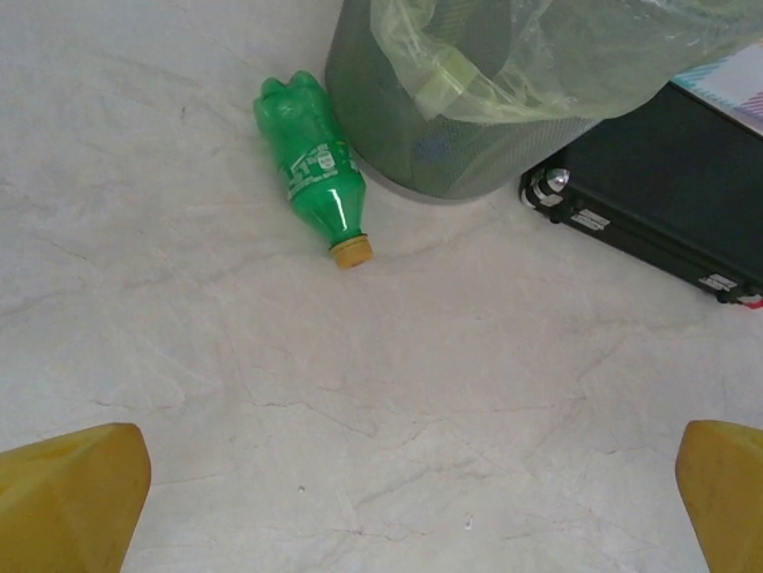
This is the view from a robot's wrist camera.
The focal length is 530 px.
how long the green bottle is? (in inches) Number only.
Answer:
6.2
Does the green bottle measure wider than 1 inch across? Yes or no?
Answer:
Yes.
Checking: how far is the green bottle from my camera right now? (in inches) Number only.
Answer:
15.7
